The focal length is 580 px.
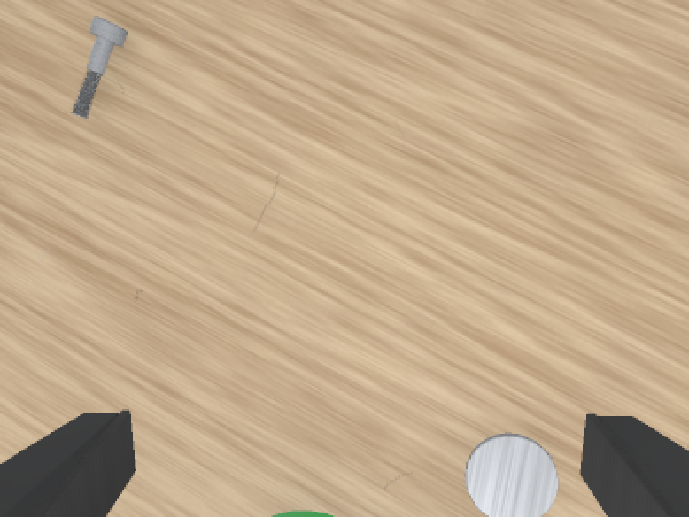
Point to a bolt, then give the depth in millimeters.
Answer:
[98, 61], 133 millimeters

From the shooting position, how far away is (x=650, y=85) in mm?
114

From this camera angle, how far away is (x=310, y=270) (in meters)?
0.130

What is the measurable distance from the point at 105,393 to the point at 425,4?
0.117 metres

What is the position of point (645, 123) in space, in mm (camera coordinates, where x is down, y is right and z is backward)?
(-27, 61, -115)

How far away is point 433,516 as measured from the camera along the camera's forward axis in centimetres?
12.6

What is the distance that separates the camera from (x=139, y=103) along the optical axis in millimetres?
137

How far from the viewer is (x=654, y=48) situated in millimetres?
114

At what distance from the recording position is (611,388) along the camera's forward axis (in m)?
0.118

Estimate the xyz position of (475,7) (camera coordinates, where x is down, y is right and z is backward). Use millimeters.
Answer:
(-52, 28, -121)

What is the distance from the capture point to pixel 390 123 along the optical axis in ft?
0.411

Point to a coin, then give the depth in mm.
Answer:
[510,478], 121 mm

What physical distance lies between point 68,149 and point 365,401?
0.094m

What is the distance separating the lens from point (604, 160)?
0.383 ft
